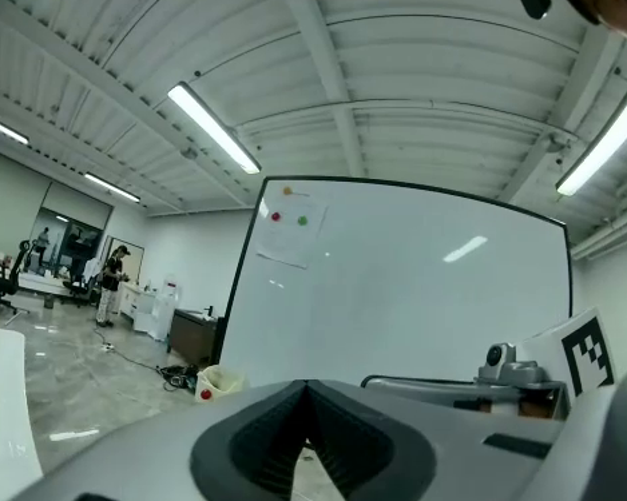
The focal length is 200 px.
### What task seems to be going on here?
No particular task is clear from this view, which mostly shows a whiteboard and the room around it.

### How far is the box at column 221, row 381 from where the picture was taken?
approx. 21.9 inches

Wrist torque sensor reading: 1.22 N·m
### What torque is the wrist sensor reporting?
1.22 N·m

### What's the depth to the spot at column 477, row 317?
approx. 18.6 inches

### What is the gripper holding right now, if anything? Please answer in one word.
Nothing

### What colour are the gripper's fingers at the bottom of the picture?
They are black.

